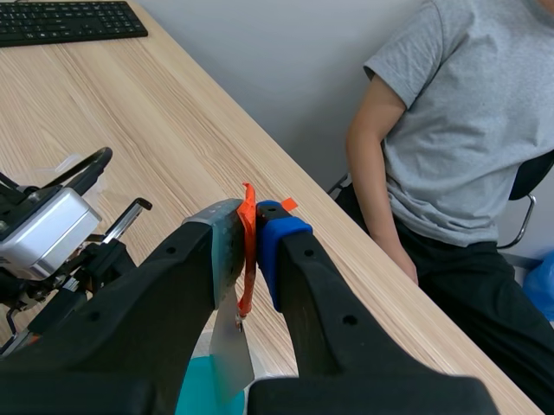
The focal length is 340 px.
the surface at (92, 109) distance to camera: 53.8 centimeters.
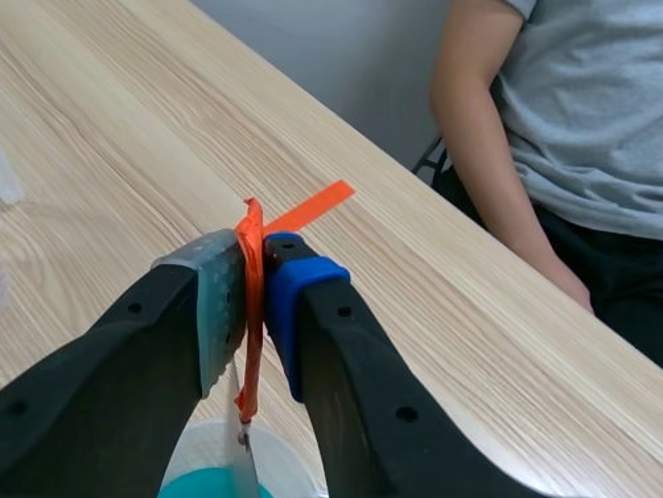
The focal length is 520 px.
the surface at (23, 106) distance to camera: 45.5 centimeters.
